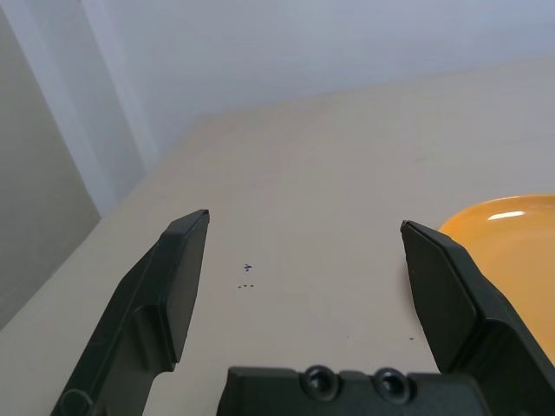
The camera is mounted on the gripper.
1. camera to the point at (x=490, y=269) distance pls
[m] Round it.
0.25 m
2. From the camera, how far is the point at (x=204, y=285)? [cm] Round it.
32 cm
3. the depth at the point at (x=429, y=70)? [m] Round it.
0.68 m
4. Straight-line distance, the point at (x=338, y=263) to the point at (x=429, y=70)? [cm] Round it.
56 cm
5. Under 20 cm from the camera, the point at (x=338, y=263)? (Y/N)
N
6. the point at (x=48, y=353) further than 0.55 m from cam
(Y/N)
N
